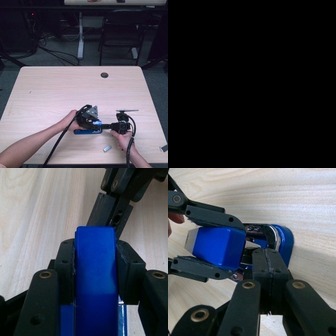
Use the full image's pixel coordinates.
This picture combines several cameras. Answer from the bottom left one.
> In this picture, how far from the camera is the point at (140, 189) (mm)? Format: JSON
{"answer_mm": 98}
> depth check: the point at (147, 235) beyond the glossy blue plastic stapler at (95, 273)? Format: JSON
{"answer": true}
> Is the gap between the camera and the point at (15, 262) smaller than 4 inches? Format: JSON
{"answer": false}
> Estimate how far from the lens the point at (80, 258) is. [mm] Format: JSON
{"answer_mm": 79}
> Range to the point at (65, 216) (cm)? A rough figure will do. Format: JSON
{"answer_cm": 16}
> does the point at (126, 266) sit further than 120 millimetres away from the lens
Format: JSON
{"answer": false}
